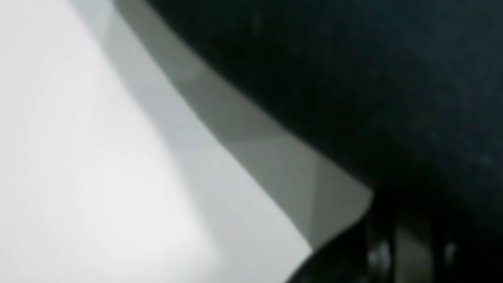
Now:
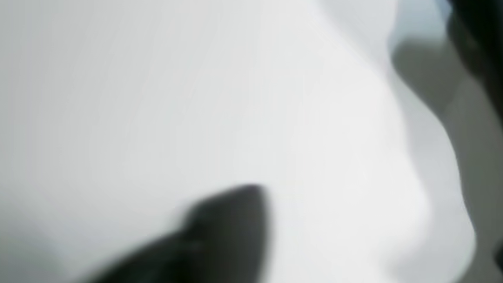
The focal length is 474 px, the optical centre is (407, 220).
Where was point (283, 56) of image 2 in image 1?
out of view
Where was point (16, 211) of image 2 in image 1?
out of view
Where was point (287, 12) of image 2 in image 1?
out of view
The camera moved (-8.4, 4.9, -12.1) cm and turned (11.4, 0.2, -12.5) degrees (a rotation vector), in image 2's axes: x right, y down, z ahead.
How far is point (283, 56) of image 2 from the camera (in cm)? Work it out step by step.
Match in image 1: out of view, so can't triangulate
Depth ~ 22.6 cm
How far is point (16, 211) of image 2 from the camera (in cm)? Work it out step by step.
Match in image 1: out of view, so can't triangulate
Depth ~ 18.6 cm
